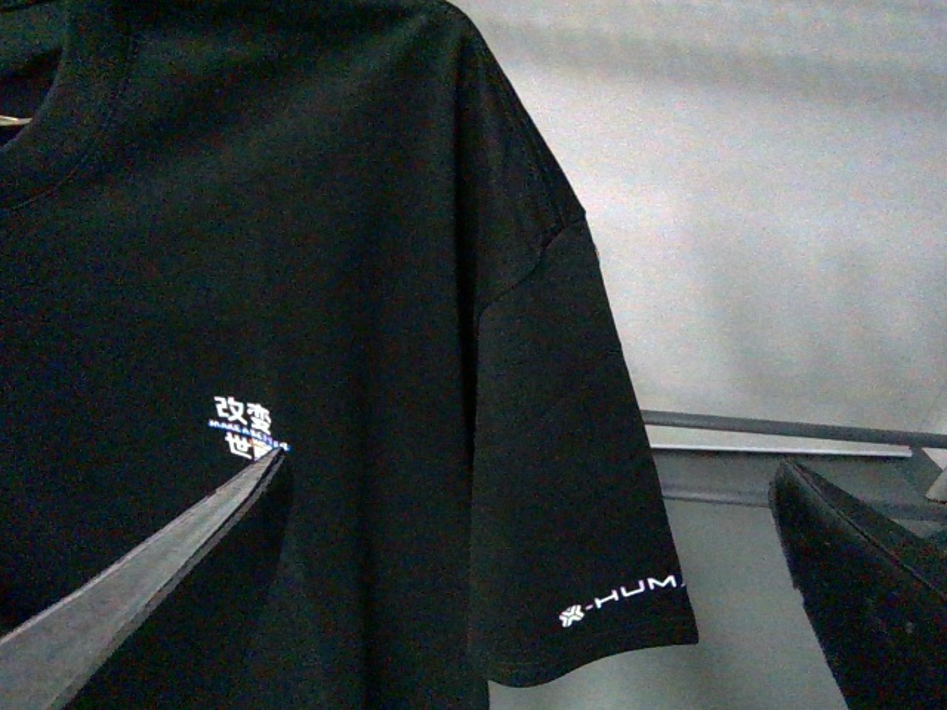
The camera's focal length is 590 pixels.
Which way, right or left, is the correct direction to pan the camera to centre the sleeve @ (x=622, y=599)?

Right

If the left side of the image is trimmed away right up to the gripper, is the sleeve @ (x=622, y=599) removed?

No

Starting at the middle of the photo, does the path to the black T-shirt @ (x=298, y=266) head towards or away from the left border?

Towards

